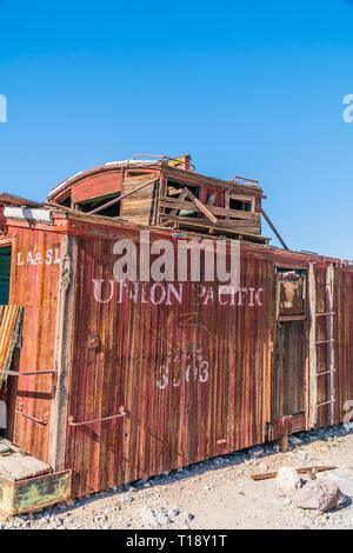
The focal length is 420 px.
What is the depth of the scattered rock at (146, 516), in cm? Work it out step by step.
Edge pixels: (148, 505), (148, 524)
Physical span ≈ 28.1 cm
Span in the image = 524 - 505 = 19 px
Distance = focal length × physical span / span in the image = 420 × 28.1 / 19 = 621.2 cm
